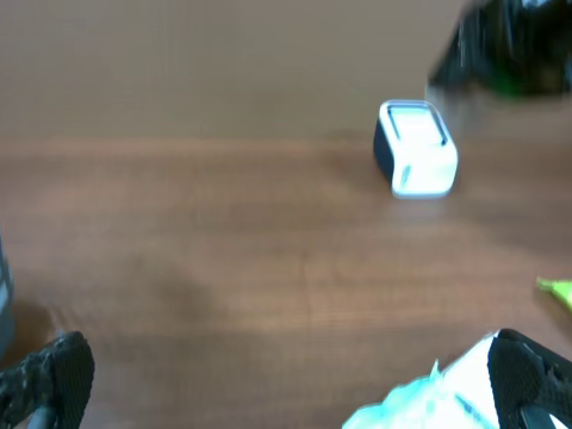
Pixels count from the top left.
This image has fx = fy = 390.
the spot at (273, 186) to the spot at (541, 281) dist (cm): 33.5
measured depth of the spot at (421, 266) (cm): 41.6
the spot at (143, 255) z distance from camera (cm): 40.7
